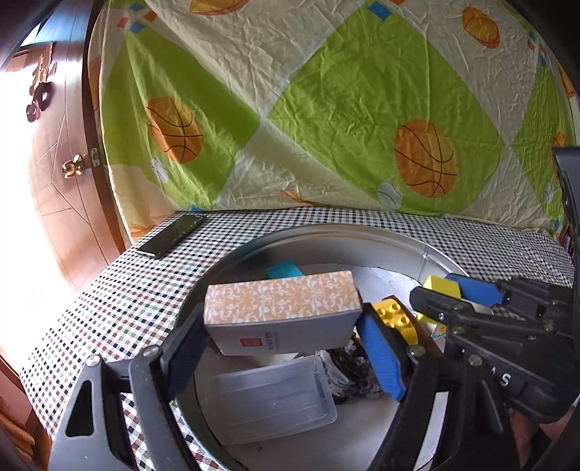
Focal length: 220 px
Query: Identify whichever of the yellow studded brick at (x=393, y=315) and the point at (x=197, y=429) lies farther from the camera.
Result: the yellow studded brick at (x=393, y=315)
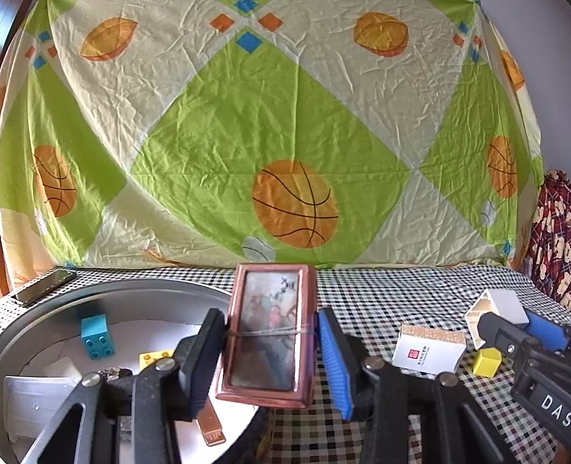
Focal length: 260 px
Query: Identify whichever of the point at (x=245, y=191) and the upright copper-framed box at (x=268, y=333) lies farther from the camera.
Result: the point at (x=245, y=191)
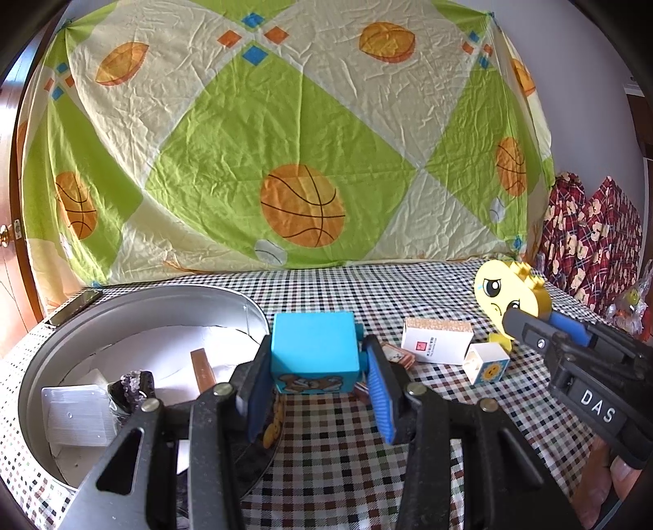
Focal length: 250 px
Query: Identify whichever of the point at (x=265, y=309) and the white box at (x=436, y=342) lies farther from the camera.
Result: the point at (x=265, y=309)
